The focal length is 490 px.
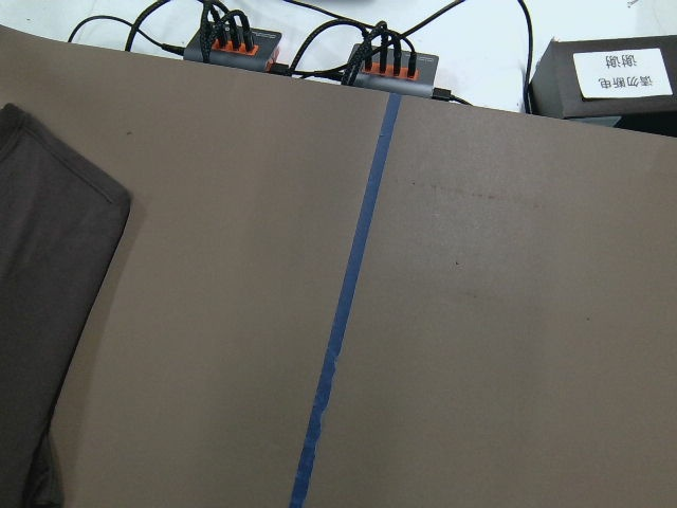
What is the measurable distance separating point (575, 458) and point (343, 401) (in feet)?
0.528

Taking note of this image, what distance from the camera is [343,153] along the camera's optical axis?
402mm

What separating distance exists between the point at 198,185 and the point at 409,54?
261 millimetres

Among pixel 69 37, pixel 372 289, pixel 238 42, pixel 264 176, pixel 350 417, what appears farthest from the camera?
pixel 69 37

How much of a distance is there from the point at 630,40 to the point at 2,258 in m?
0.583

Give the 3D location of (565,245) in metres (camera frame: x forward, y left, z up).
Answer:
(0.369, -0.170, 0.006)

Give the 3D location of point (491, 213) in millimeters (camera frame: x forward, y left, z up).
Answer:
(380, -117, 30)

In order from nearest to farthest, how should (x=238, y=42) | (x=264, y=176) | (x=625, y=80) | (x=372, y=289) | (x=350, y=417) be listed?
(x=350, y=417)
(x=372, y=289)
(x=264, y=176)
(x=625, y=80)
(x=238, y=42)

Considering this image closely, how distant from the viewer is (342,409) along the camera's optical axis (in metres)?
0.346

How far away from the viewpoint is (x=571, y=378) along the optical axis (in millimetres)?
342

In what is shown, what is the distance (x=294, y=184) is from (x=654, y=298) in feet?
0.927

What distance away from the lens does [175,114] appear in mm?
422

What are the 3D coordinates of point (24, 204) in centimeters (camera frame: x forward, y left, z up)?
(40.8, 26.4, 4.0)

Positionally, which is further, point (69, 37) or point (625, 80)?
point (69, 37)

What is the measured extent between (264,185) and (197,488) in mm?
229

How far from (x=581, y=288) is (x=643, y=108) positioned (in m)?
0.194

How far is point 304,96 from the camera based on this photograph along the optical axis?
0.419m

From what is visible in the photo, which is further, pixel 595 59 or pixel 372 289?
pixel 595 59

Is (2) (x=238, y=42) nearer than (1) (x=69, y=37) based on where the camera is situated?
Yes

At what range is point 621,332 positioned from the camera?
0.349 m

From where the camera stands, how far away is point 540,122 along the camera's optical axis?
1.307 feet

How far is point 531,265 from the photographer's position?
0.366 meters

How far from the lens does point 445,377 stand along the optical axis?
348 millimetres
